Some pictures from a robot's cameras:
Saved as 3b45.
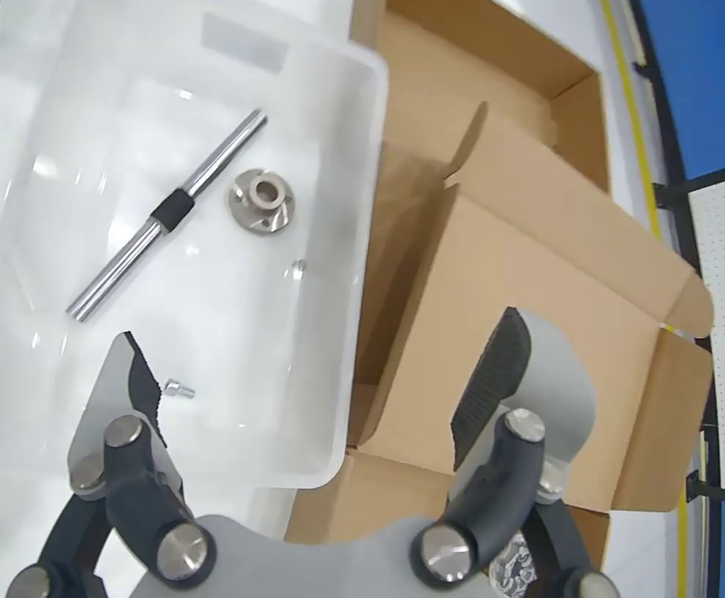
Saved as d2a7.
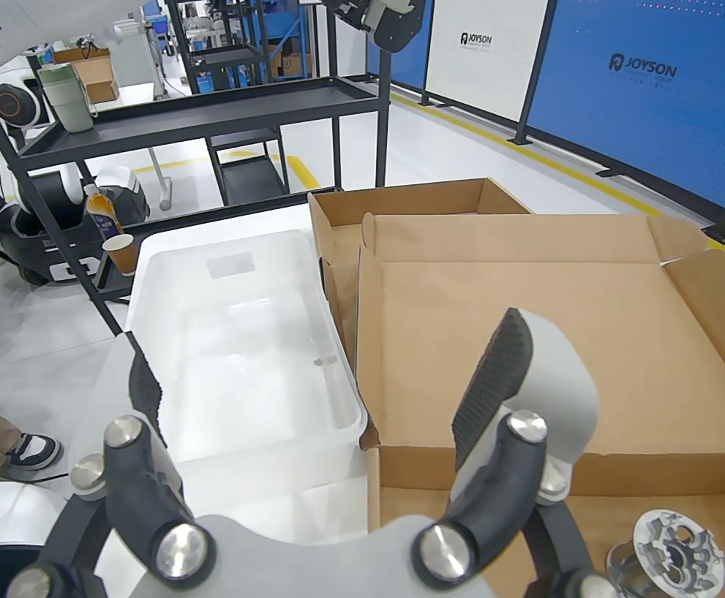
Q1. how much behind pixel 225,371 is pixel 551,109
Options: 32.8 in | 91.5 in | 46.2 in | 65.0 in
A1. 65.0 in

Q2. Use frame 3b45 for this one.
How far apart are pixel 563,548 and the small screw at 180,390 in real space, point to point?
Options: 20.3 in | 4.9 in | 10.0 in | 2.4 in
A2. 10.0 in

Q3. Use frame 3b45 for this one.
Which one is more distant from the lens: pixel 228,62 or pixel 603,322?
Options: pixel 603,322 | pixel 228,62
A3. pixel 603,322

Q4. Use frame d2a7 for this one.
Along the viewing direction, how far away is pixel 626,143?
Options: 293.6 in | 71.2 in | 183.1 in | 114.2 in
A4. 71.2 in

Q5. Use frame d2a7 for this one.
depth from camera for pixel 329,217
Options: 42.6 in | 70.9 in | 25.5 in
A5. 25.5 in

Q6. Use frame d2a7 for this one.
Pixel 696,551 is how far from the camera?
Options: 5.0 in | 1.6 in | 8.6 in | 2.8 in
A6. 8.6 in

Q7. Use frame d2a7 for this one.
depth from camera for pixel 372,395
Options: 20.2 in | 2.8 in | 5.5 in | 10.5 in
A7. 10.5 in

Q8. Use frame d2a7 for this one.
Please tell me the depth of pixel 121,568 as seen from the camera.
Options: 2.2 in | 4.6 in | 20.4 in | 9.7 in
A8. 9.7 in

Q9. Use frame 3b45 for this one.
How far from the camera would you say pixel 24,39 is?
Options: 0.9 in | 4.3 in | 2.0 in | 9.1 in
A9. 9.1 in

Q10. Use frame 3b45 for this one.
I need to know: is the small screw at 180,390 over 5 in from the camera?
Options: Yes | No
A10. Yes

